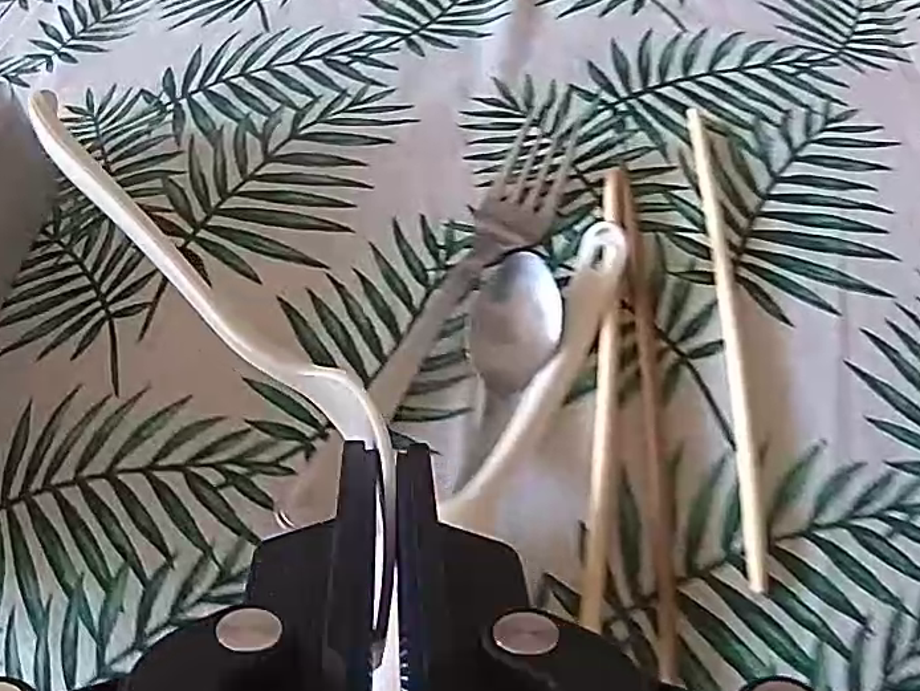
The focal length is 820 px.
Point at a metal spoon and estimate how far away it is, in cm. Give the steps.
Location: (517, 311)
Edges: (468, 359), (547, 360)
Apparent size = sqrt((547 - 468)^2 + (360 - 359)^2) = 79 px
True size: about 2.6 cm
Depth = focal length * true size / apparent size = 820 * 2.6 / 79 = 27.0 cm
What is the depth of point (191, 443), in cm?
26.0
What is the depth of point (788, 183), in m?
0.290
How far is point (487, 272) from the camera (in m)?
0.284
